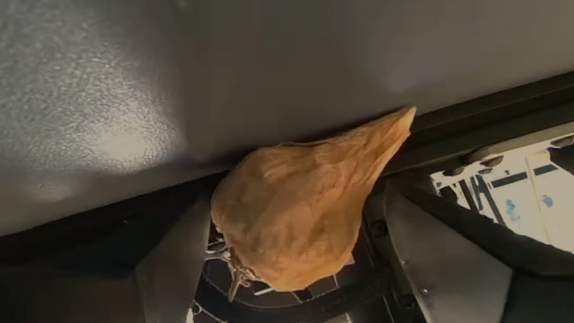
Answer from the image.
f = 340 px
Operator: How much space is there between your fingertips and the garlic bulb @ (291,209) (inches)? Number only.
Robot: 0.5
